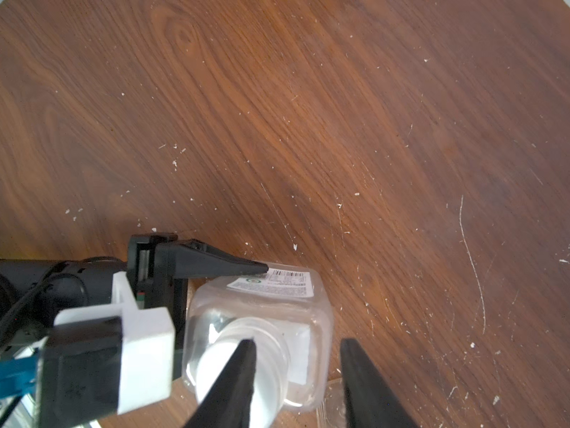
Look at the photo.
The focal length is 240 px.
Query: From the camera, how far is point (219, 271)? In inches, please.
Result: About 7.1 in.
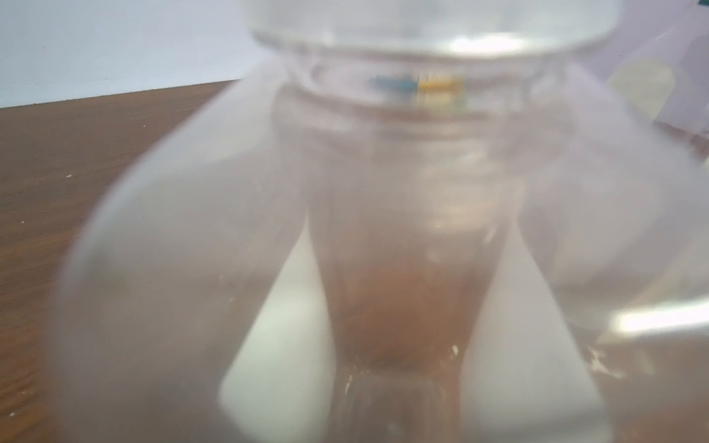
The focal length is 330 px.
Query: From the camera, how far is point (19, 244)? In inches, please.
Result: About 8.4 in.
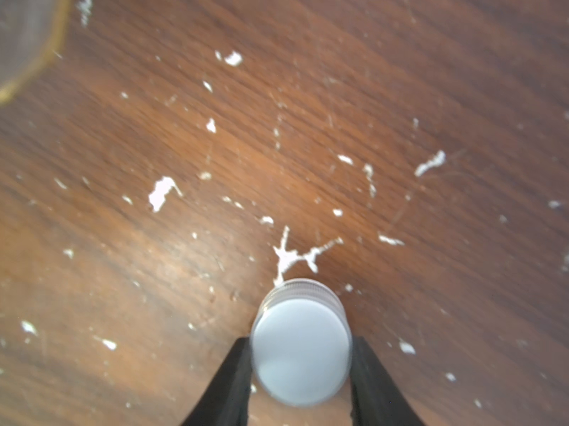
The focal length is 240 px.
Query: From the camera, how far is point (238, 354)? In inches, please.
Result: About 3.1 in.
